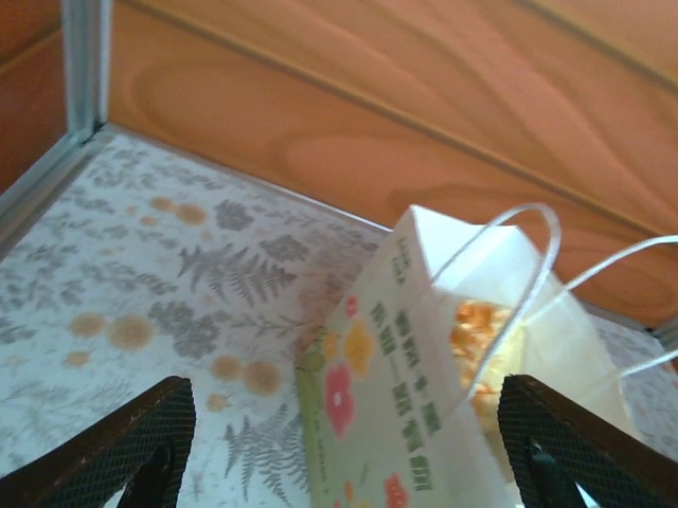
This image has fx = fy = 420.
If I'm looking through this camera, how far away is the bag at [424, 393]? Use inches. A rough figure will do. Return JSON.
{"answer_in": 10}
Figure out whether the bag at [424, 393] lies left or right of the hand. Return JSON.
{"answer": "right"}
